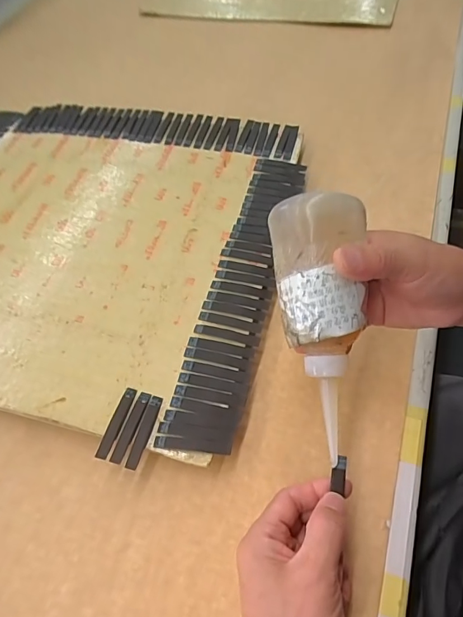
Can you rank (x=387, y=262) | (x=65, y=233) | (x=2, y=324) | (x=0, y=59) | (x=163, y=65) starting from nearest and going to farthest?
1. (x=387, y=262)
2. (x=2, y=324)
3. (x=65, y=233)
4. (x=163, y=65)
5. (x=0, y=59)

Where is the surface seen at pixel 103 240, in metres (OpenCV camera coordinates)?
(-0.136, -0.072, 0.445)

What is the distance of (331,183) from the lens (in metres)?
0.483

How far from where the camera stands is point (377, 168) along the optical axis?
49.0cm

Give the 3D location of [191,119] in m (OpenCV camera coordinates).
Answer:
(-0.052, -0.244, 0.542)

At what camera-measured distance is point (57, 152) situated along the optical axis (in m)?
0.532

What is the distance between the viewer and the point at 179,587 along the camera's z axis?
296 millimetres

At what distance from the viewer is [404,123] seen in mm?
536

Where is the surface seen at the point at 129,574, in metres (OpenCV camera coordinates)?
(-0.074, 0.192, 0.302)

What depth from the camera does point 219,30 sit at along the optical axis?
0.694 metres

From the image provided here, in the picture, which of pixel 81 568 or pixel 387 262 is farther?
pixel 81 568

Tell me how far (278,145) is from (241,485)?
386 millimetres

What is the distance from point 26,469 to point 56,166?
357 millimetres

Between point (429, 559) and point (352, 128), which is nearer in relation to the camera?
point (429, 559)

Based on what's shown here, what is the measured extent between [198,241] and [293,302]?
19.1 centimetres

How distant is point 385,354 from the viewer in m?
0.371

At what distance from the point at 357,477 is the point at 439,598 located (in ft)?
0.553

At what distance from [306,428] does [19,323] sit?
28.1 cm

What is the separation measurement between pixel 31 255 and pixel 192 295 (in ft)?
0.602

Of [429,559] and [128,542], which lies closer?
[128,542]

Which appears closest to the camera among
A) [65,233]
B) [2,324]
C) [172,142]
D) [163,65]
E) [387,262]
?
[387,262]

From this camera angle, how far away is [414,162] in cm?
49.3

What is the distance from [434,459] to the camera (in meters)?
0.467
